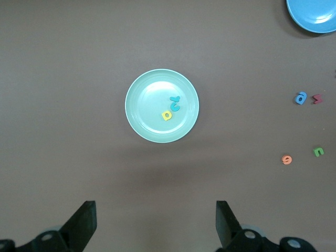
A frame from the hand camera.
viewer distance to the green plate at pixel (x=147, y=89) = 55.4 cm
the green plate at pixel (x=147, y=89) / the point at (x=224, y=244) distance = 47.4 cm
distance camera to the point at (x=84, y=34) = 53.8 cm
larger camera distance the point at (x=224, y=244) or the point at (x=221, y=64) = the point at (x=221, y=64)
